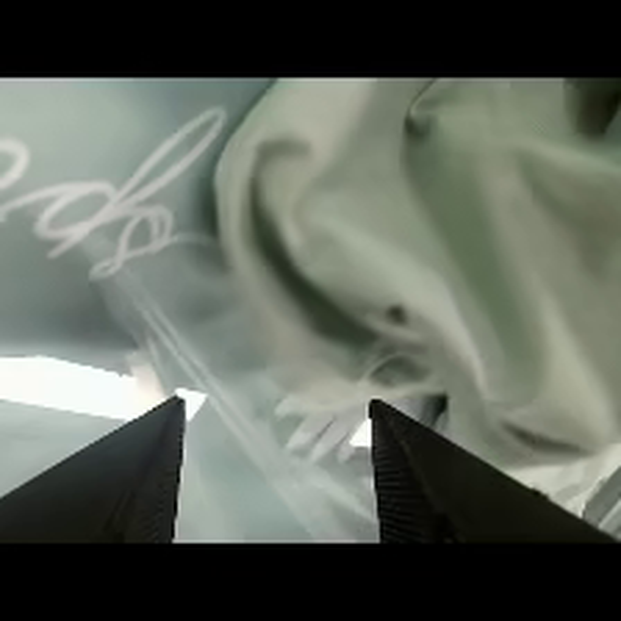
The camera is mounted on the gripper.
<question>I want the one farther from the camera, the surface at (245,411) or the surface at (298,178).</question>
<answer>the surface at (245,411)</answer>
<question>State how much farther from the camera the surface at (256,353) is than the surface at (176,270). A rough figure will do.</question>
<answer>The gap is 4cm.</answer>
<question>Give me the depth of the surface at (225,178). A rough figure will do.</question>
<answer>The camera is 16cm from the surface at (225,178).</answer>
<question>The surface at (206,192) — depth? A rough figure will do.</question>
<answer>Around 16cm.</answer>
